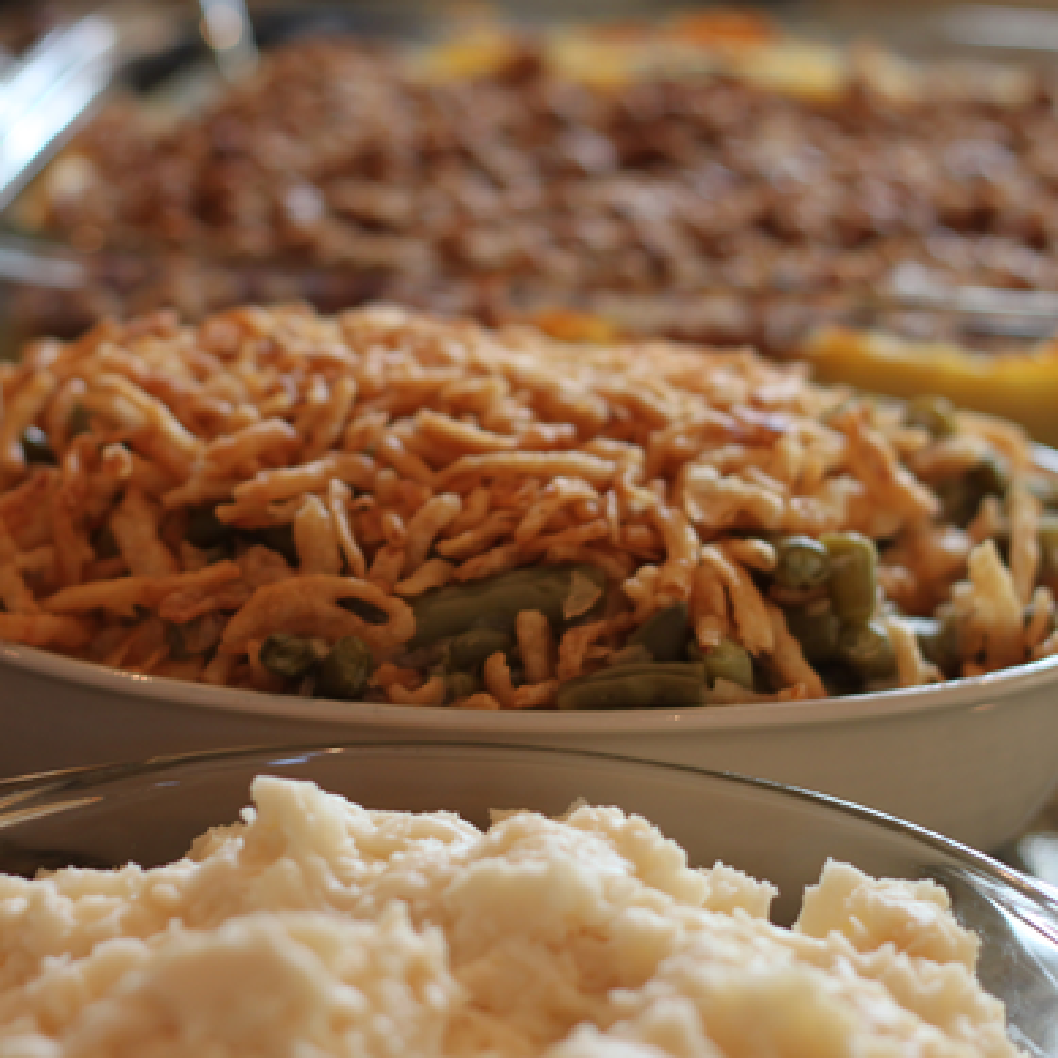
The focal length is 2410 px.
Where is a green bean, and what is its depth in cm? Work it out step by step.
Position in the image: (501, 599)
Opposite edges: (417, 618), (602, 575)
Apparent size = sqrt((602 - 417)**2 + (618 - 575)**2) = 190 px
Actual size ~ 3.3 cm
Depth = focal length * actual size / apparent size = 2410 * 3.3 / 190 = 41.9 cm
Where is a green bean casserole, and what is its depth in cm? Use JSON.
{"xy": [490, 523], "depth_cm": 42.5}
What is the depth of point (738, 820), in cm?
36.0
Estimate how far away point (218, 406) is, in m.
0.451
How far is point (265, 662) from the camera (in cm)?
41.3
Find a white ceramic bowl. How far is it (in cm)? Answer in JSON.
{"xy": [820, 741], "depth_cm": 40.2}
